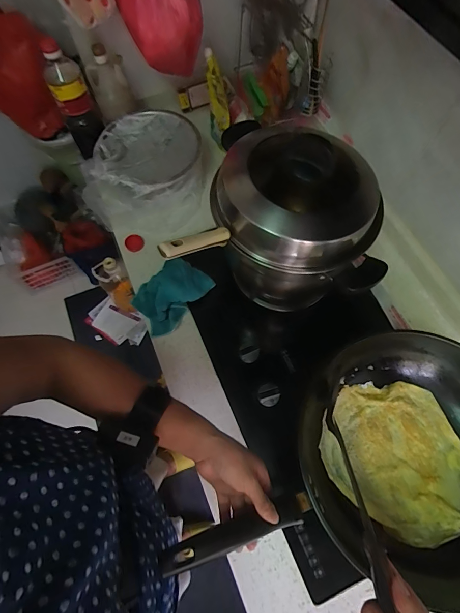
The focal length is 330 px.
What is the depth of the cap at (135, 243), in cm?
78.0
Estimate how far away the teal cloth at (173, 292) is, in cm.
70.7
